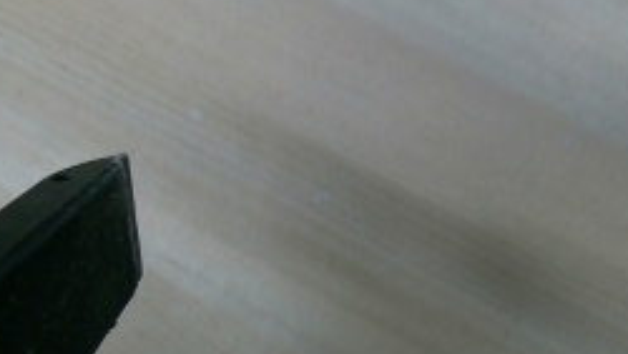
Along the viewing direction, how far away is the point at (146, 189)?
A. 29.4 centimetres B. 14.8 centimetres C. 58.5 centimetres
B
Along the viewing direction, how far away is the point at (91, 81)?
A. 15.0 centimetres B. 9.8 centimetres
A
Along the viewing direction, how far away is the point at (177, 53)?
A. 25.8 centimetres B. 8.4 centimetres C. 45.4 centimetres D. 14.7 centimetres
D
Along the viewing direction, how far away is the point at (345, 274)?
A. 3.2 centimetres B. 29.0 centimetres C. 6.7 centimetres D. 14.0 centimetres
D
